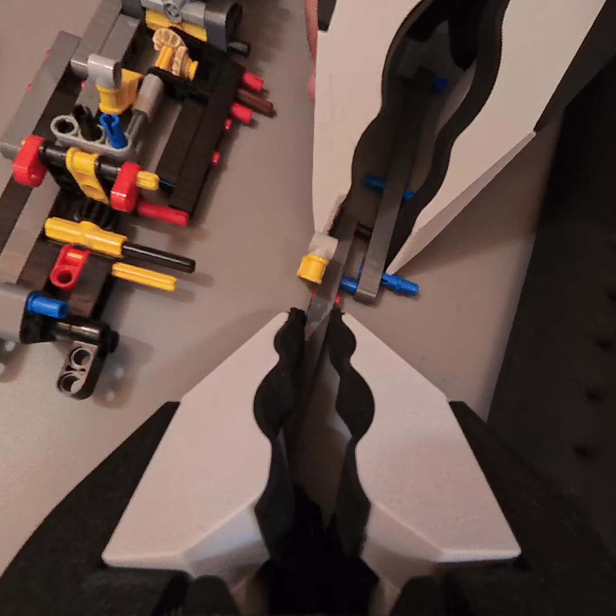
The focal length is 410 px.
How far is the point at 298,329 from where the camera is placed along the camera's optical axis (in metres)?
0.130

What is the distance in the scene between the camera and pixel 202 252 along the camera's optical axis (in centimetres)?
15.6

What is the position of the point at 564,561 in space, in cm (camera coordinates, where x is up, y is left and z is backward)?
(-3.9, -4.0, -5.7)

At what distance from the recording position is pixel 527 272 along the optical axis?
18.2 centimetres

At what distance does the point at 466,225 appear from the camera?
0.184m

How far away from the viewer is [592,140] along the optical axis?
0.634 feet

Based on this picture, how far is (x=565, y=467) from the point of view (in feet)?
0.430

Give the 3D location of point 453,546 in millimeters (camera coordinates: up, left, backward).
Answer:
(-38, -23, -60)

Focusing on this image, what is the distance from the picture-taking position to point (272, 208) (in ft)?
0.552

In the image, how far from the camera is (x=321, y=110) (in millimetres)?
136

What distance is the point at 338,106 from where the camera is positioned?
13.4cm

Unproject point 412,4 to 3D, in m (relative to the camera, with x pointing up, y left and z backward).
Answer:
(0.080, -0.029, -0.123)

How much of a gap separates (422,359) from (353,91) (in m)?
0.093

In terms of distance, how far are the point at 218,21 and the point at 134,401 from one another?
0.466 feet
